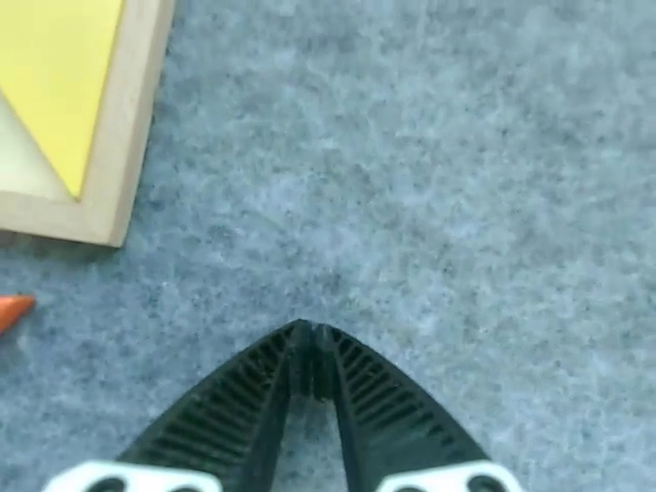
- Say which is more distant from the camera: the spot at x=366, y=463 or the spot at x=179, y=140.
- The spot at x=179, y=140.
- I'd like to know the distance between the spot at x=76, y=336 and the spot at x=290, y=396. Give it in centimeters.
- 5.8 cm.
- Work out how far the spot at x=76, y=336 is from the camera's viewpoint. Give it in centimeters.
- 11.9 cm.
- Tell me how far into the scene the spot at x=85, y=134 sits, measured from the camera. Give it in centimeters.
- 11.6 cm.
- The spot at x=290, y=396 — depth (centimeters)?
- 11.3 cm.
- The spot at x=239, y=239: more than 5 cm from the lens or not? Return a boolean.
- True
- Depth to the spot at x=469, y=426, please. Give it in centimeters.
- 11.9 cm.
